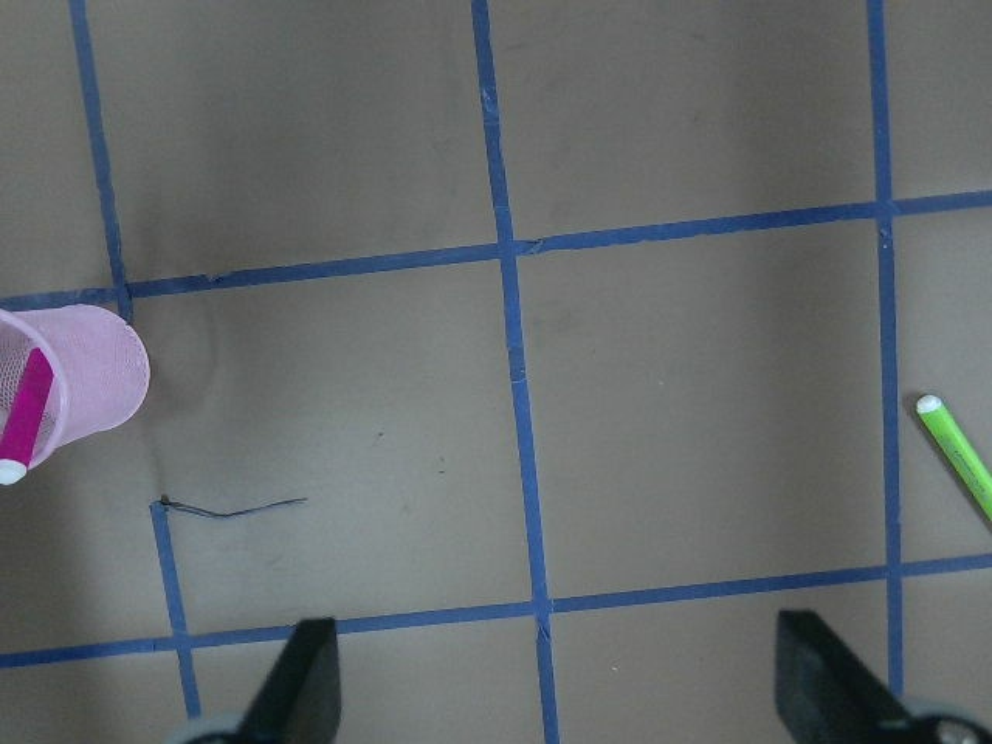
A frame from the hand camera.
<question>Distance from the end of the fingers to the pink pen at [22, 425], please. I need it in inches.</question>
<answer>Around 12.8 in, I'd say.</answer>
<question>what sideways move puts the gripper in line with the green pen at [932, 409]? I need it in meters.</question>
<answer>0.261 m right, more or less.</answer>
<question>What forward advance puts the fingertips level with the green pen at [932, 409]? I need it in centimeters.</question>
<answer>About 29.7 cm.</answer>
